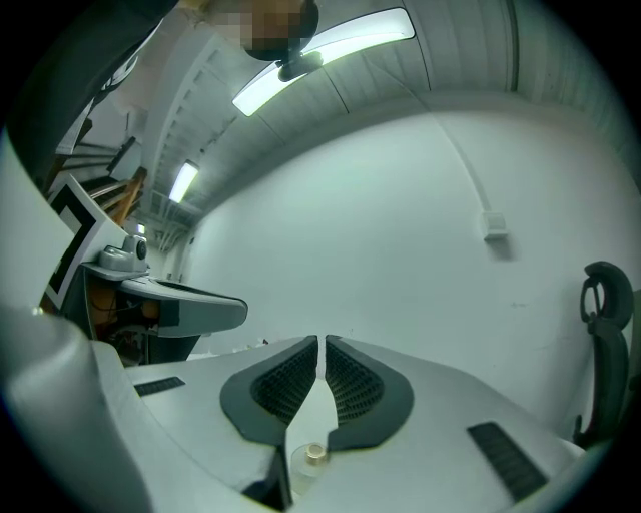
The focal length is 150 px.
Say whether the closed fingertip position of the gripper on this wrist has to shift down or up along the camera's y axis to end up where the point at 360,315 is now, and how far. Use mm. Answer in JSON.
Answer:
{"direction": "down", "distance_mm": 168}

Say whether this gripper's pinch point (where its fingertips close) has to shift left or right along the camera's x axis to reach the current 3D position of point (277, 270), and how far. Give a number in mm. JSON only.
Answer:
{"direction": "left", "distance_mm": 241}

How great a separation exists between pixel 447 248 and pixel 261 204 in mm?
1304

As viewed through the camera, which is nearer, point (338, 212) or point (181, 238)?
point (338, 212)

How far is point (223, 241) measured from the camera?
4.671 feet

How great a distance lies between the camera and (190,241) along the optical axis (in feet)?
8.07

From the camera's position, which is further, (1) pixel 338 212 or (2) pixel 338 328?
(1) pixel 338 212

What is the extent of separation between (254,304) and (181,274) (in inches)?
103.05

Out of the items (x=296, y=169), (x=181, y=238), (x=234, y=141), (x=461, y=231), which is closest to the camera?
(x=461, y=231)

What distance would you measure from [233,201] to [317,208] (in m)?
1.40

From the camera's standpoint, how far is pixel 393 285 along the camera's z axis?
515 mm

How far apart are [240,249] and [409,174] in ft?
4.14

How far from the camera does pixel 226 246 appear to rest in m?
1.34

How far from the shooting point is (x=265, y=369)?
6.2 cm

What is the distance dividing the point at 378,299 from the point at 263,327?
0.63 metres

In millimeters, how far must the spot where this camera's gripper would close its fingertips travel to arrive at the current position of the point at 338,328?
519

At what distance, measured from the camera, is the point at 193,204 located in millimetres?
2467

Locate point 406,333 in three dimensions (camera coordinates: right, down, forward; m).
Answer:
(0.287, 0.257, 0.438)

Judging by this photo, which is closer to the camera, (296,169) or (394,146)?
(394,146)

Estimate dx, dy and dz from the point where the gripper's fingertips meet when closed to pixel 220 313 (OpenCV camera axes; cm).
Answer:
(-7.8, -0.5, 0.4)

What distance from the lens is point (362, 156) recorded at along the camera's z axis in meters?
0.81

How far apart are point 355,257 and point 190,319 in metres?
0.60

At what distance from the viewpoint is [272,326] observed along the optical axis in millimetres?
743

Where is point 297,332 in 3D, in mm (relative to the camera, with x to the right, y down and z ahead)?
(-106, 349, 653)

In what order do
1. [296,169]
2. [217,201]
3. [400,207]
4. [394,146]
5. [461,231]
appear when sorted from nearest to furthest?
[461,231] < [400,207] < [394,146] < [296,169] < [217,201]

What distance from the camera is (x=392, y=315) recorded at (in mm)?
483

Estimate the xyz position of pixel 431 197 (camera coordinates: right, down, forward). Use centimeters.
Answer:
(46.5, -24.9, 53.1)
